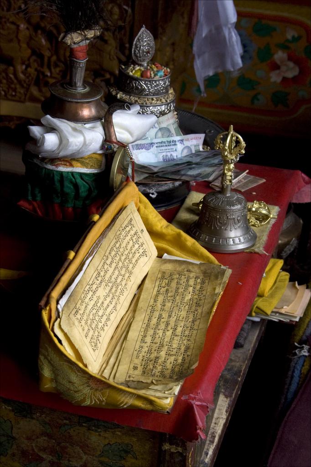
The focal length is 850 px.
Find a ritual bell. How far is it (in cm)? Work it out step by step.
Location: (225, 205)
Opposite edges: (221, 252), (230, 125)
Apparent span = √((230 − 221)² + (252 − 125)²) = 127 px
Actual span ≈ 17.5 cm
Distance from the camera = focal length × actual span ÷ apparent span = 850 × 17.5 ÷ 127 = 117.1 cm
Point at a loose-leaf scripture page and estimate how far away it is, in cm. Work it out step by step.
Location: (107, 287)
Opposite edges: (80, 354), (139, 215)
Apparent span = √((139 − 80)² + (354 − 215)²) = 151 px
Actual span ≈ 17.5 cm
Distance from the camera = focal length × actual span ÷ apparent span = 850 × 17.5 ÷ 151 = 98.5 cm
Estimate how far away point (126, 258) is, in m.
1.027
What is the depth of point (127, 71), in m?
1.265
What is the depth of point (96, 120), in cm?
109.6
